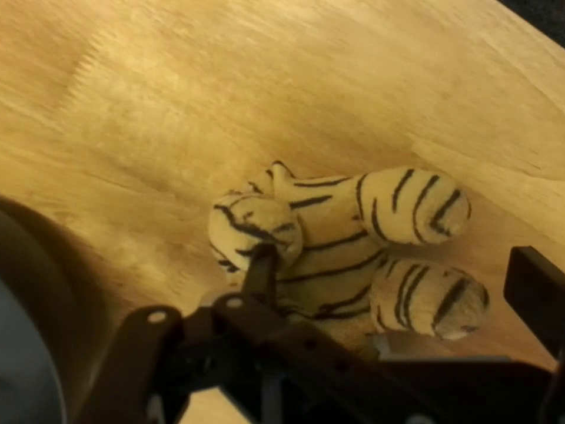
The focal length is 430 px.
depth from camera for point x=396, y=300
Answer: roughly 16 cm
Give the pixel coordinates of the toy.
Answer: x=336, y=254
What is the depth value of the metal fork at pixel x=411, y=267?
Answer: I'd need a view that shows the metal fork, and this one doesn't.
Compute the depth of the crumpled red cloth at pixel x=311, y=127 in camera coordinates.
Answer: I can't answer that: there isn't a crumpled red cloth in the photo.
